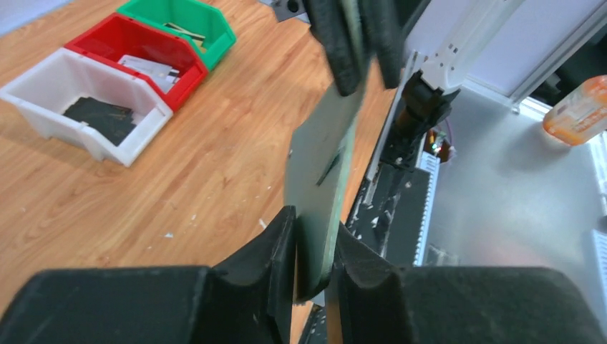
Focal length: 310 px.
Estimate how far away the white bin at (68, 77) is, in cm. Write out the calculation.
Real size ~ 12.9 cm
Opposite edges: (69, 142), (102, 64)
Size in the image = sqrt((102 - 69)**2 + (142 - 64)**2) = 85 px
Depth = focal length * real size / size in the image = 310 * 12.9 / 85 = 47.0 cm
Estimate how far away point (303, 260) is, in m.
0.12
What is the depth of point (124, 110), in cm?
51.0
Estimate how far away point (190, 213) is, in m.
0.46
